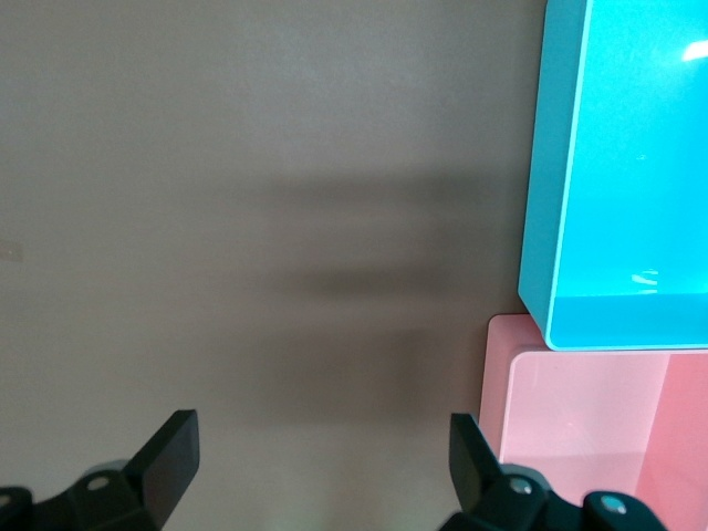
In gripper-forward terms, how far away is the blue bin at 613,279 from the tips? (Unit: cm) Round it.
Around 31 cm.
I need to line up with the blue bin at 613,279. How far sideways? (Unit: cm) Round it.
Right: 30 cm.
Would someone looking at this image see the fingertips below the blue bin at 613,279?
Yes.
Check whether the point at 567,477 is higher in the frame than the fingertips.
No.
